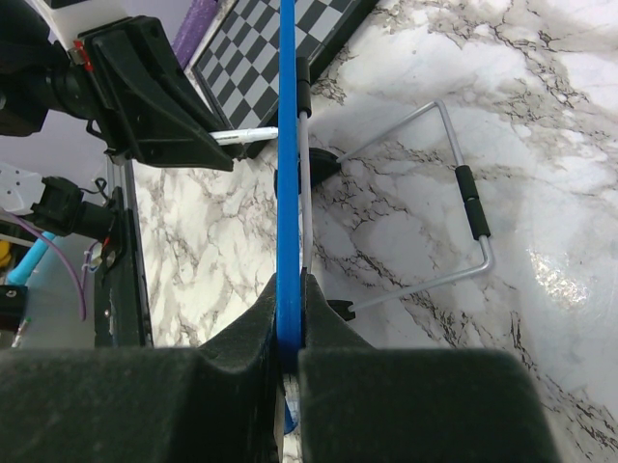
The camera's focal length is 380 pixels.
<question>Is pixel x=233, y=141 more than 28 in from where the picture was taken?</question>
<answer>no</answer>
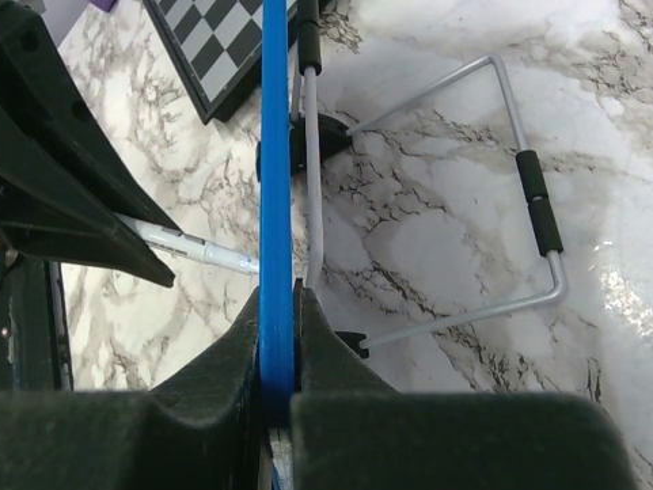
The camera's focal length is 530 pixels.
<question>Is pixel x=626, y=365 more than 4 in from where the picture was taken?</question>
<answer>yes</answer>
